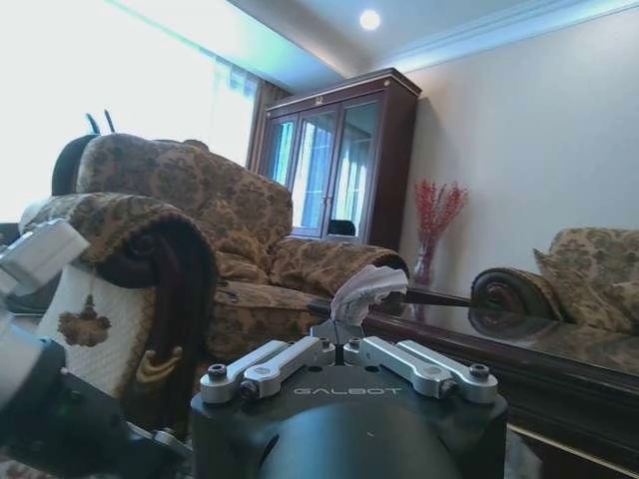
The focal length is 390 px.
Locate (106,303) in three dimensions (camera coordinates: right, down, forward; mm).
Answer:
(-538, 159, 999)

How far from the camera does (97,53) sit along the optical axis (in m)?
2.910

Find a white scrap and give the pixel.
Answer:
[366, 289]

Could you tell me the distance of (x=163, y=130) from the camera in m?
3.276

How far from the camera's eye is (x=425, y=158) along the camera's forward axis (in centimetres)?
293.2

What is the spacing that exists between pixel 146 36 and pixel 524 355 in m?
3.605

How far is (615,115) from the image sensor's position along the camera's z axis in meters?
2.117

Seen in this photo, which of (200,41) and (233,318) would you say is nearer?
(233,318)

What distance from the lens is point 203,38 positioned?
3.226m

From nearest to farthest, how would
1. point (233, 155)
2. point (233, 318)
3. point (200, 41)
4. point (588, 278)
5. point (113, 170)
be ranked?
1. point (233, 318)
2. point (113, 170)
3. point (588, 278)
4. point (200, 41)
5. point (233, 155)

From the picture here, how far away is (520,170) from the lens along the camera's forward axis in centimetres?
243.1

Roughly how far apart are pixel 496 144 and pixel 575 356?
2.412 m

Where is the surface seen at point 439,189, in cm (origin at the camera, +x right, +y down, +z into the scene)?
(89.8, -38.3, 280.0)

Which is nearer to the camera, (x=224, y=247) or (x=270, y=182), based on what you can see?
(x=224, y=247)

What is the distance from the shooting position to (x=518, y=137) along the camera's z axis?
2465 mm

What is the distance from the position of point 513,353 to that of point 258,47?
331.2 centimetres

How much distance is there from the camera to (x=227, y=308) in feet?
3.329

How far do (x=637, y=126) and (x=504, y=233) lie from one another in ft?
2.807
